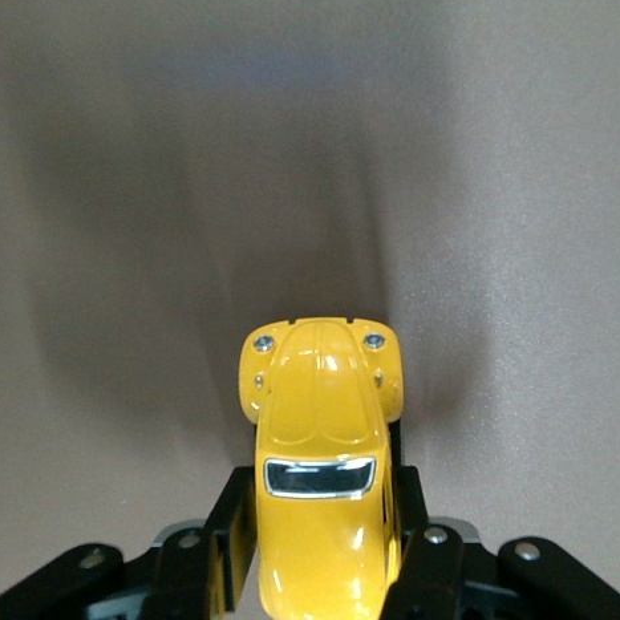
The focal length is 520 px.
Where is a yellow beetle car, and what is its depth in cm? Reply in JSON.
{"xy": [320, 380], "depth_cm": 13.4}
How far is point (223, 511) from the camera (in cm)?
13.0
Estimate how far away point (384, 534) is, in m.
0.132
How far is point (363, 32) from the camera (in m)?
0.140
